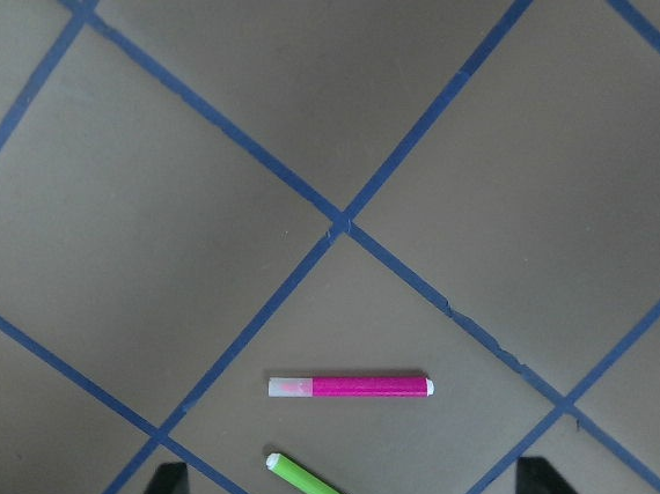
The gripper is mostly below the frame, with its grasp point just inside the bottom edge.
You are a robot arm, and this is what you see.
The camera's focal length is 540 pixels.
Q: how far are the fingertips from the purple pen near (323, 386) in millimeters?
270
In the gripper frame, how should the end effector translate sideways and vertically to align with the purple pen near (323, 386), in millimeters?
2 to the left / 54 down
